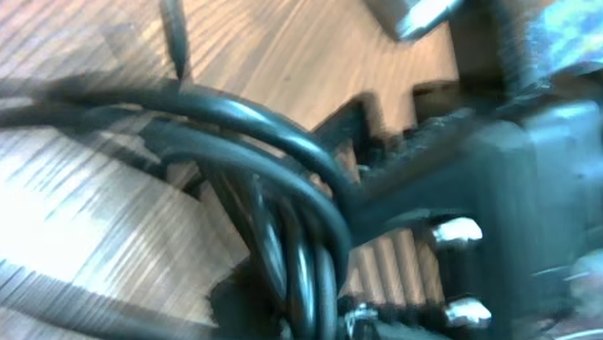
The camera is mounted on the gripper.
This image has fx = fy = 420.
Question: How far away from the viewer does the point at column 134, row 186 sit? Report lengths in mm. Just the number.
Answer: 295

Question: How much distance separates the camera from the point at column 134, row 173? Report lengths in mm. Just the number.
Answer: 298

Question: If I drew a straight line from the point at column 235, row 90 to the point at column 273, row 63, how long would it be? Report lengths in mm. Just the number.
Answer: 53

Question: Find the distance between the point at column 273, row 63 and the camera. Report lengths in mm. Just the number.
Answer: 395

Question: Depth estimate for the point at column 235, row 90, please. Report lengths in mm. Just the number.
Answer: 363

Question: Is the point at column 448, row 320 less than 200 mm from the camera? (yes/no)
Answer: yes

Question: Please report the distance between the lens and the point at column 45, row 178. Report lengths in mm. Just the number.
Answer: 271

